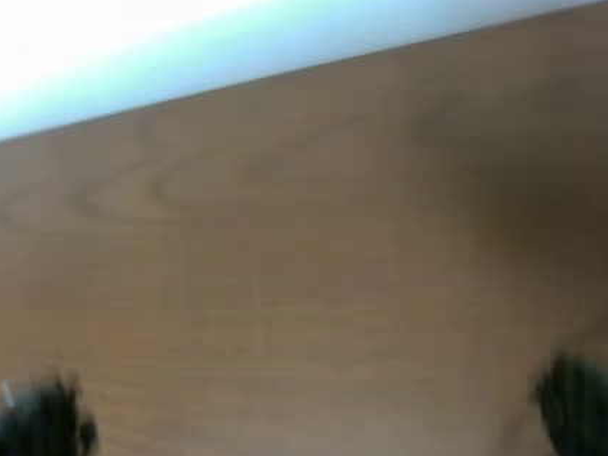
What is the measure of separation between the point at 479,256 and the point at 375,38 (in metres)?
0.189

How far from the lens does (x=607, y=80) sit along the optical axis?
29.6cm

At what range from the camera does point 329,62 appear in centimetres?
37.4

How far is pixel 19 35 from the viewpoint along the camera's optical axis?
0.433m

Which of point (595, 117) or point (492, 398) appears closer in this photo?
point (492, 398)

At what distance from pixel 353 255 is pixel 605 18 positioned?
224 millimetres

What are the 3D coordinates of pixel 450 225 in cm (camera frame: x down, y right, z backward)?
(-0.2, 9.3, -30.2)

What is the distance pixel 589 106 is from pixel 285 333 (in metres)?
0.241

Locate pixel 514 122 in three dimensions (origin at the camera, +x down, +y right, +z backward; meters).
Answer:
(-0.069, 0.137, -0.308)

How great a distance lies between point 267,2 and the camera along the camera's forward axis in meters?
0.398

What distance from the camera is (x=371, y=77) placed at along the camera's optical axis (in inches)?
14.05

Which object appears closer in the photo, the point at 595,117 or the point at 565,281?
the point at 565,281

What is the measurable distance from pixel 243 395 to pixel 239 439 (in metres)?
0.027

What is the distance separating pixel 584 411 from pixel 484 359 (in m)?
0.205

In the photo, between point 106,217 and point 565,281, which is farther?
point 106,217

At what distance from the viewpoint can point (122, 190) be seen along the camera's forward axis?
0.410m

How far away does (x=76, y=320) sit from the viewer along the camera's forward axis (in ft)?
1.258

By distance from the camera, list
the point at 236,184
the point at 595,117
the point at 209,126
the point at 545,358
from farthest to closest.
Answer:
the point at 209,126 → the point at 236,184 → the point at 595,117 → the point at 545,358

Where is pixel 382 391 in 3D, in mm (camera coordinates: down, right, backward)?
(99, 48, -285)

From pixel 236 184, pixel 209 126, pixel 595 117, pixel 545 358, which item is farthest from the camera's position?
pixel 209 126

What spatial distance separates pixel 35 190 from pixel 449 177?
1.258 feet

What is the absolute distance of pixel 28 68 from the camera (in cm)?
47.4

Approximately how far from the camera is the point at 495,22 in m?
0.335
